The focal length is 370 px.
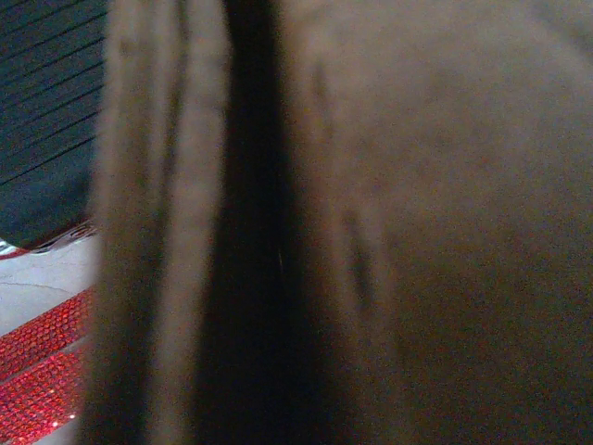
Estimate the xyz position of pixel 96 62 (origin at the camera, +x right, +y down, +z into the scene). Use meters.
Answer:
(-0.047, -0.039, 0.087)

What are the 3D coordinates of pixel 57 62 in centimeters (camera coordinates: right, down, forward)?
(-5.6, -3.8, 8.6)

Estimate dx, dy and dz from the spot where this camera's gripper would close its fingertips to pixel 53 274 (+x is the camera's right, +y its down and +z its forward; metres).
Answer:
(-0.100, -0.014, 0.057)

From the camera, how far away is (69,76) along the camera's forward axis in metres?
0.086

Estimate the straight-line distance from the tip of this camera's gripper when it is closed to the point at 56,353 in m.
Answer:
0.078

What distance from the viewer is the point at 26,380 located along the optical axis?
112mm

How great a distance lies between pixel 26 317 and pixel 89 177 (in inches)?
3.88

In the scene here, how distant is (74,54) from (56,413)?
109mm

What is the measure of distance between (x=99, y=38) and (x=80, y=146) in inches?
1.05

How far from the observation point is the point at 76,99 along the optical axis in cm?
8.7

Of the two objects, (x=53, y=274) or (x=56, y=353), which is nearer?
(x=56, y=353)

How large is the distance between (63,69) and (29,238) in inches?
1.69

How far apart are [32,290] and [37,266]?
10 millimetres

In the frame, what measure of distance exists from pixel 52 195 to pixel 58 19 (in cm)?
4.2

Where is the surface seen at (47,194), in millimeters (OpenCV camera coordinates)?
(-60, -7, 89)

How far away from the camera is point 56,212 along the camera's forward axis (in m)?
0.091

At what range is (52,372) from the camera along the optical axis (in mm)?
113

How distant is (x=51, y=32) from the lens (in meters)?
0.085

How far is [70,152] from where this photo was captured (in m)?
0.088

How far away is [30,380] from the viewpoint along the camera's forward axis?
0.112 m

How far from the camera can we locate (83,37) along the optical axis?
86mm
